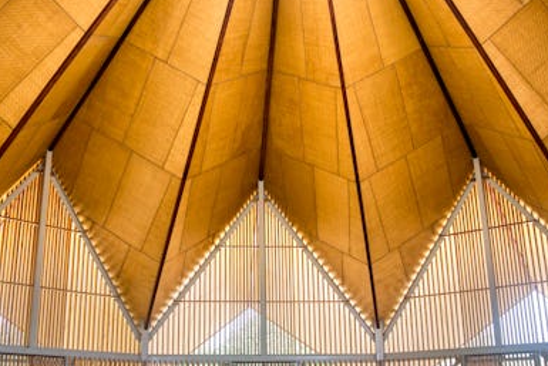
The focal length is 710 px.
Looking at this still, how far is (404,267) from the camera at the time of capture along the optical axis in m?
20.0

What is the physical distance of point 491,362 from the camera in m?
18.2

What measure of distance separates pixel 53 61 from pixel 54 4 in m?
1.35

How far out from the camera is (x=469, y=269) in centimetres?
1926

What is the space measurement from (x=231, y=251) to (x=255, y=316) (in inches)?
80.2

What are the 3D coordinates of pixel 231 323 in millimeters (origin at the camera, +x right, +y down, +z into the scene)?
(-1222, 4026, 20129)

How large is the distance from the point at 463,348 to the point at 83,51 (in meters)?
12.0

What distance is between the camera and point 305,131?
19232 mm

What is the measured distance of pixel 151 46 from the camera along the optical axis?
16.1 meters

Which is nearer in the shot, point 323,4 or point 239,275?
point 323,4

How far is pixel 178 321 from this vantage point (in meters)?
20.0

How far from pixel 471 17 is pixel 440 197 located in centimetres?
616

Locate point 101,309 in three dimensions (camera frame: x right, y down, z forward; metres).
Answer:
(-4.69, 3.45, 19.08)

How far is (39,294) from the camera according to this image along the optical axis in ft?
57.9

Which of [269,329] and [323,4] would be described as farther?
[269,329]

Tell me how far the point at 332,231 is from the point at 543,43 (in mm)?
8075

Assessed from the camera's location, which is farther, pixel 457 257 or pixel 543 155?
pixel 457 257

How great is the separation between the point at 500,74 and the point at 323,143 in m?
5.24

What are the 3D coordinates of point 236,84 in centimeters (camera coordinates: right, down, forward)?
(-94, -247, 1793)

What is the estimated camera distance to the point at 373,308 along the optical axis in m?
20.2

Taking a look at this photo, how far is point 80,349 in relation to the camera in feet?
59.8
